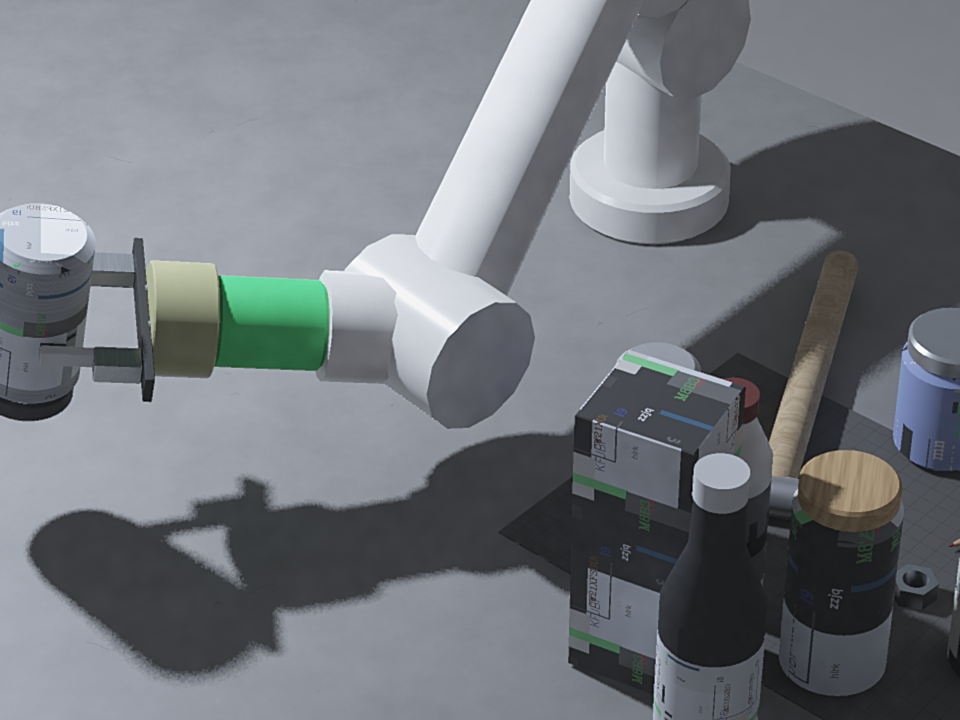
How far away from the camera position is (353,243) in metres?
2.095

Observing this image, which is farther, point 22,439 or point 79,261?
point 22,439

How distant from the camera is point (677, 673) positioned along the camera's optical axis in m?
1.584

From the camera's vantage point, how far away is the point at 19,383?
5.754ft

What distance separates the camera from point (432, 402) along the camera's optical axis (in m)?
1.771

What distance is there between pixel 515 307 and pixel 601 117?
0.480 meters

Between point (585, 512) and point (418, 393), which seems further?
point (418, 393)

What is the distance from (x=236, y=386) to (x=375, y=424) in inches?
4.16

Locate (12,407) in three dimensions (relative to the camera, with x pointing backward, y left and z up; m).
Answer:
(-1.771, 0.291, -0.030)

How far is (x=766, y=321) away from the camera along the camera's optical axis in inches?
79.46

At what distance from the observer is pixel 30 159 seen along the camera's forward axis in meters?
2.184

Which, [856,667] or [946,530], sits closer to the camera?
[856,667]

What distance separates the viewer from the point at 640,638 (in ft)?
5.556

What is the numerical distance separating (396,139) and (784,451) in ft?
1.616

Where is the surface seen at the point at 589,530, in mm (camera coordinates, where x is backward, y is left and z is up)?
(-1664, -64, -100)

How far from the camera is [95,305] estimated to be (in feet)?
6.672

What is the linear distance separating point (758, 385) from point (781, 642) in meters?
0.282
